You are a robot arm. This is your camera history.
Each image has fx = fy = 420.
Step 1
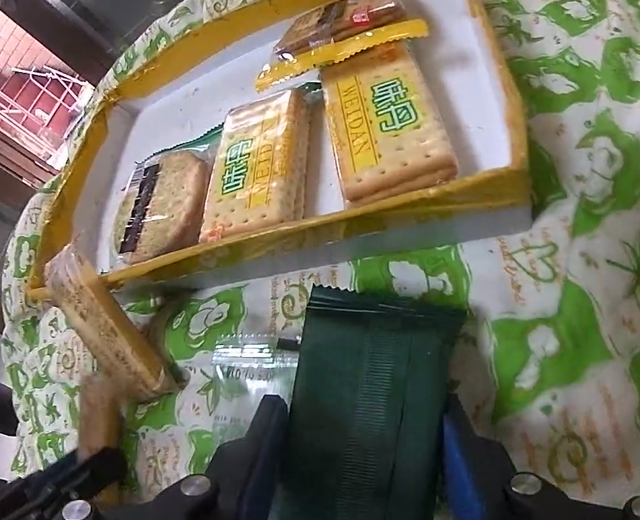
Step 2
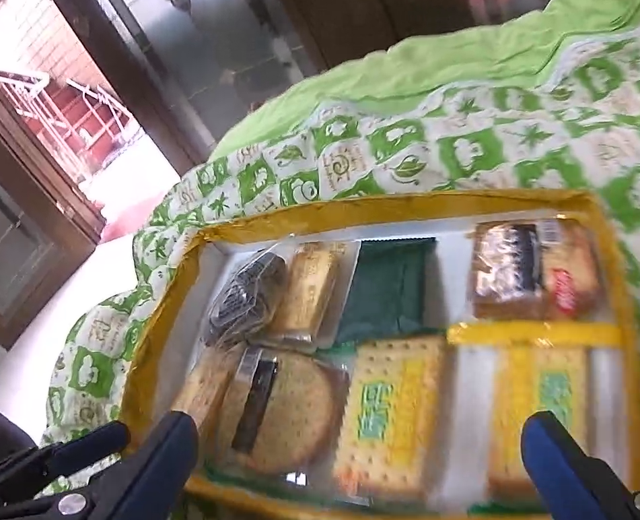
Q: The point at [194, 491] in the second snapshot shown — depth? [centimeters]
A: 18
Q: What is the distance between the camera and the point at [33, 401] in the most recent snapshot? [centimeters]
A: 128
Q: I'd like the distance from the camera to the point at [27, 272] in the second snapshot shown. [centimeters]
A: 168
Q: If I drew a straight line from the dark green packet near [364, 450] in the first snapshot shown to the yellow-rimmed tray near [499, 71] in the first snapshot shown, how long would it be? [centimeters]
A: 13
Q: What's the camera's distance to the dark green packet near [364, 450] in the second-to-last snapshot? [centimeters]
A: 10
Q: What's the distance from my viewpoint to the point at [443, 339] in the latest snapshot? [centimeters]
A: 21
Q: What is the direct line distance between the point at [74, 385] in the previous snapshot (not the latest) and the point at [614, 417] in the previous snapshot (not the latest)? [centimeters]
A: 29
